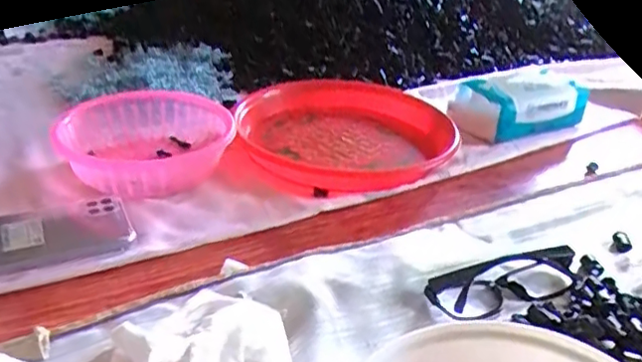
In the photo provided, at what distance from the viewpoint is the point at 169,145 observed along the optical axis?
0.761 m

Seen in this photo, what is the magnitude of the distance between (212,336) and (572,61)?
3.073 feet

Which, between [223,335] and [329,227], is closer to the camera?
[223,335]

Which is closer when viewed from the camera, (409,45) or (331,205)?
(331,205)

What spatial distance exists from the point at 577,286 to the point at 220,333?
29.9 cm

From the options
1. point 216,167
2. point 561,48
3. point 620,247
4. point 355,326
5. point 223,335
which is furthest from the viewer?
point 561,48

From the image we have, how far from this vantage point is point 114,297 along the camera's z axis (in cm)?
48.9

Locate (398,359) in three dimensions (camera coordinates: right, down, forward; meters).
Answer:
(0.039, 0.091, 0.307)

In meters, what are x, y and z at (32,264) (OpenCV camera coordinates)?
(-0.251, 0.072, 0.521)

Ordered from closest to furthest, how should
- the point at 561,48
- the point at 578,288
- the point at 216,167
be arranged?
1. the point at 578,288
2. the point at 216,167
3. the point at 561,48

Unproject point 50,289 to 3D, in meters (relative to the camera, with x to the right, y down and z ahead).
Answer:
(-0.221, 0.089, 0.488)

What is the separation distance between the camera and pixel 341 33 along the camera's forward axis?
2.954 ft

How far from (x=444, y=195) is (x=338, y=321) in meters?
0.251

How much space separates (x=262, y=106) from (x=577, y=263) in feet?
1.510

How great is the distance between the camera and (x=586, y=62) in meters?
1.072

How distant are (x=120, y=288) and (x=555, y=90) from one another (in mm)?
546

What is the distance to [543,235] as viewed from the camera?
0.553m

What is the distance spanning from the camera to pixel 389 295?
0.449 metres

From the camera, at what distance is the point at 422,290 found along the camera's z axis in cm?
46.2

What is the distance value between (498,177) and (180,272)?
36.3 cm

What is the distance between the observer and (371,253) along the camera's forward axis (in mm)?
503

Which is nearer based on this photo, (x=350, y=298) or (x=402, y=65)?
(x=350, y=298)

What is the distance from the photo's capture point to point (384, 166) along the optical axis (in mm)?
714
